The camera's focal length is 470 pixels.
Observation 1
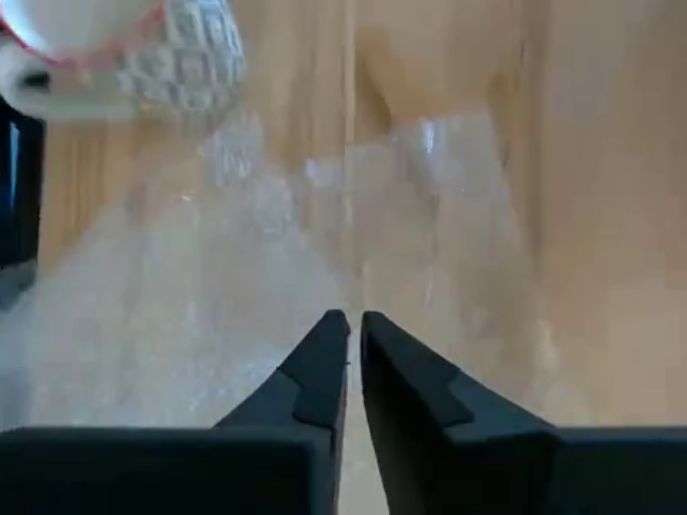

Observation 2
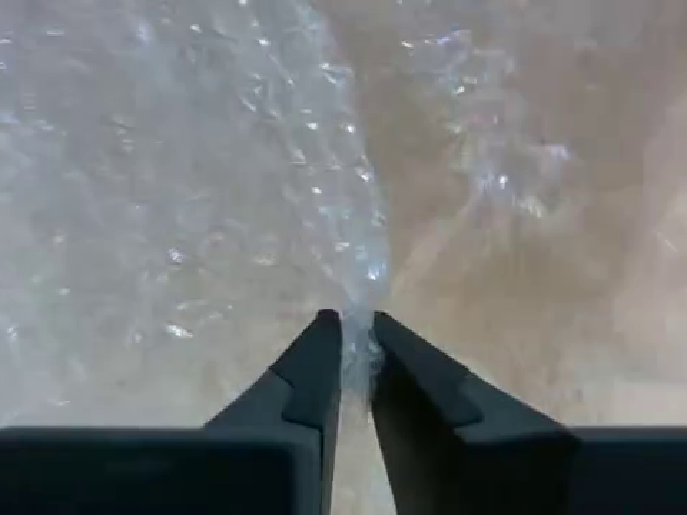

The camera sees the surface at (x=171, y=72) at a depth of 4.3 in.
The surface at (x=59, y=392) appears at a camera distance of 5.5 in.
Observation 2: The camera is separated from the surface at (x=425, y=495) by 2.6 in.
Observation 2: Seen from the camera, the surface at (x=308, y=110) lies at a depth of 4.4 in.
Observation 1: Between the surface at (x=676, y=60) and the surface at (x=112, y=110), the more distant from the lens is the surface at (x=112, y=110).
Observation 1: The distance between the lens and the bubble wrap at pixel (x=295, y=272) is 8.4 in.
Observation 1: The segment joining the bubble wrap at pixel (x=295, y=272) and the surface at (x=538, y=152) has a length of 4.6 in.
